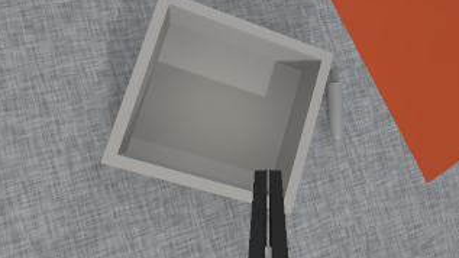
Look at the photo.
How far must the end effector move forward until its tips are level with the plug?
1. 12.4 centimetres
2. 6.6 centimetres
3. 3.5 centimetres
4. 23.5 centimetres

1

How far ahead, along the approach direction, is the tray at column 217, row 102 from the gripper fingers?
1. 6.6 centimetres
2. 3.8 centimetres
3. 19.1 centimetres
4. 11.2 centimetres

4

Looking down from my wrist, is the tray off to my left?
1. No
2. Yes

2

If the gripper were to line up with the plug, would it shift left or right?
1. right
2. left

1

